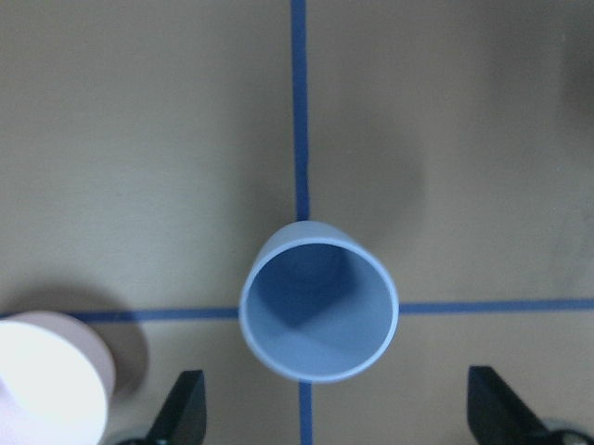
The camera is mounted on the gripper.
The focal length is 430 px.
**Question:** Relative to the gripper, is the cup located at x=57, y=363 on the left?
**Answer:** yep

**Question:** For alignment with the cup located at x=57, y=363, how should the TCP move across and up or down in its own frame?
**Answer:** 19.6 centimeters left / 6.6 centimeters down

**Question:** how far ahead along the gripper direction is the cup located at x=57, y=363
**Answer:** 15.4 centimeters

